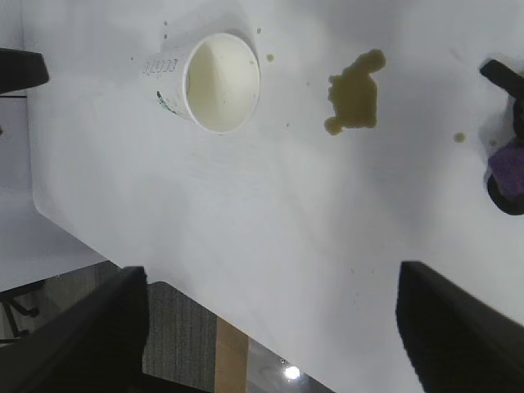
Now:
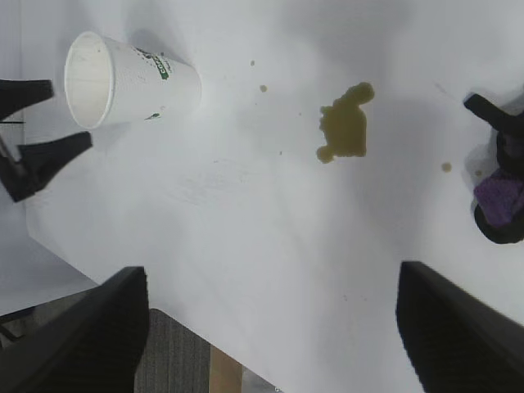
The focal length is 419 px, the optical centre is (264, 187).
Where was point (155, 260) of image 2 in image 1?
[162, 234]
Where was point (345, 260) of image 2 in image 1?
[352, 233]
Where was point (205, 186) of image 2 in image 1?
[211, 159]
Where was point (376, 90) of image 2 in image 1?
[387, 57]
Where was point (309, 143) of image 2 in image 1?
[317, 114]
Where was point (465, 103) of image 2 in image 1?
[481, 70]
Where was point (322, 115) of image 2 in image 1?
[331, 85]
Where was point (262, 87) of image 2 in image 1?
[269, 56]
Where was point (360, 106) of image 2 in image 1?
[371, 75]
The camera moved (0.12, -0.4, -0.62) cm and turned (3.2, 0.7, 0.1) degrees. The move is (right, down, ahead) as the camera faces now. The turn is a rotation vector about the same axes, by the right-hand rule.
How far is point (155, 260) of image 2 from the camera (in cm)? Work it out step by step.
Match in image 1: (162, 234)
Lens distortion: small
Without the rotation = (162, 234) rotated by (-3.2, -0.7, -0.1) degrees = (156, 258)
Disparity in y = 258 - 260 = -2 px, too small to triangulate
Estimated depth: about 52.2 cm
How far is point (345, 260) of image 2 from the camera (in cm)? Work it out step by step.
Match in image 1: (352, 233)
Lens distortion: small
Without the rotation = (352, 233) rotated by (-3.2, -0.7, -0.1) degrees = (347, 257)
Disparity in y = 257 - 260 = -3 px, too small to triangulate
Estimated depth: about 35.8 cm
